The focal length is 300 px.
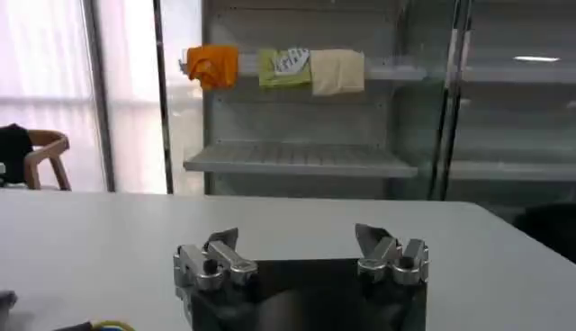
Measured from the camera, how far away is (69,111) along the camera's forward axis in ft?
5.803

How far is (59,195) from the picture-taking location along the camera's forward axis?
585 mm

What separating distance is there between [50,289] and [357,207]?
46.9cm

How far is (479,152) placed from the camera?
56.44 inches

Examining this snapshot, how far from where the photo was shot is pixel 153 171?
1800 millimetres

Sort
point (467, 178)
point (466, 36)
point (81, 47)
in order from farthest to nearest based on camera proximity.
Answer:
point (81, 47) → point (467, 178) → point (466, 36)

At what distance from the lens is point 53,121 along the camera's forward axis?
1.790 meters

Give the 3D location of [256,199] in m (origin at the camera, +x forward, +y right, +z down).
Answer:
(0.599, -0.069, 0.056)

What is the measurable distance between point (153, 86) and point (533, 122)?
1.996m

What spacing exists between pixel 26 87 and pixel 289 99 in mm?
1598

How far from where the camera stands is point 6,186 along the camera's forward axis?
152.7 cm

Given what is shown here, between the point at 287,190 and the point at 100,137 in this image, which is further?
the point at 100,137

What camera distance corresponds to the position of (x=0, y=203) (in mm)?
537

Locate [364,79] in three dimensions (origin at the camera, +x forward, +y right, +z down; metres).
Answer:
(1.067, 0.260, -0.329)

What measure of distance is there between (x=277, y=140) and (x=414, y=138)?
2.099 feet

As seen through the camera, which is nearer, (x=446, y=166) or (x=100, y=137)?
(x=446, y=166)

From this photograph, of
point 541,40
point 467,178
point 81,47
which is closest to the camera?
point 467,178

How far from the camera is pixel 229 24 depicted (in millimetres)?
1408

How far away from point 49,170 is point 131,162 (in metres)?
0.498

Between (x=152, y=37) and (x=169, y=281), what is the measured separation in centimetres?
166.9

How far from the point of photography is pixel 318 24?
1.402 meters

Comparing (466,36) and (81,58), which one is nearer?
(466,36)

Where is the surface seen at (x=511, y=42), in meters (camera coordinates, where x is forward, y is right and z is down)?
(1.295, 0.967, -0.564)
